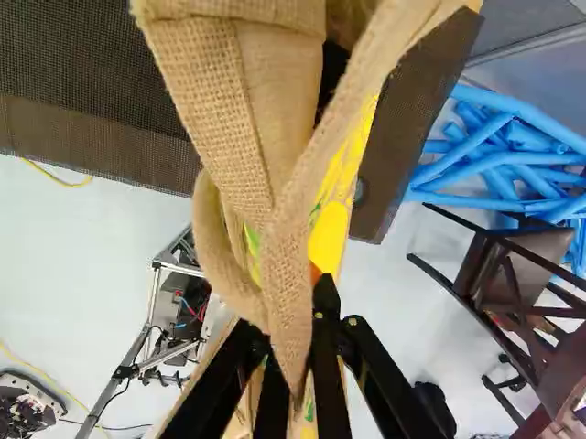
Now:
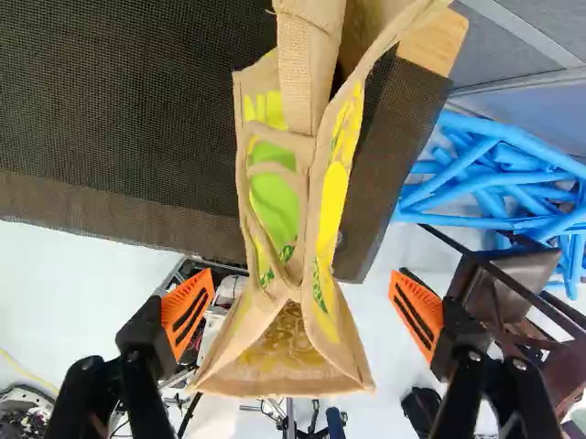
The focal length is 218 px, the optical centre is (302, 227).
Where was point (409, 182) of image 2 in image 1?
[421, 161]
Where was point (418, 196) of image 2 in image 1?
[429, 175]
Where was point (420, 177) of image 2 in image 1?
[431, 157]
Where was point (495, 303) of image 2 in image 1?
[514, 277]
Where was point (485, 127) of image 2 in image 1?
[499, 101]
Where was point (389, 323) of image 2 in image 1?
[395, 313]
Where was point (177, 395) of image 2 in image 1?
[177, 373]
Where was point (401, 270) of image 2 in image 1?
[409, 256]
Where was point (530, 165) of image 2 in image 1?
[542, 146]
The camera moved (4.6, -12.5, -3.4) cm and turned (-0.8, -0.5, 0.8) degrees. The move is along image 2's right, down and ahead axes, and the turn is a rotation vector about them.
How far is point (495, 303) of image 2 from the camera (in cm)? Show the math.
Match in image 1: (514, 277)
Lens distortion: small
With the camera's turn undone = (514, 277) rotated by (0.8, 0.5, -0.8) degrees = (518, 271)
Parallax in y = 271 - 303 = -32 px
Pixels from centre = 271 - 227 = 44 px
Depth = (focal length * move down - pixels from centre * move ahead) / parallax = (218 * (-12.5) - 44 * (-3.4)) / (-32) = (-2725 - (-149.6)) / (-32) = -2575.4 / (-32) = 80.5 cm
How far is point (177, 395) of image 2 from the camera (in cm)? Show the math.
Match in image 1: (177, 373)
Lens distortion: small
With the camera's turn undone = (177, 373) rotated by (0.8, 0.5, -0.8) degrees = (183, 370)
Parallax in y = 370 - 395 = -25 px
Pixels from centre = 370 - 227 = 143 px
Depth = (focal length * move down - pixels from centre * move ahead) / parallax = (218 * (-12.5) - 143 * (-3.4)) / (-25) = (-2725 - (-486.2)) / (-25) = -2238.8 / (-25) = 89.6 cm
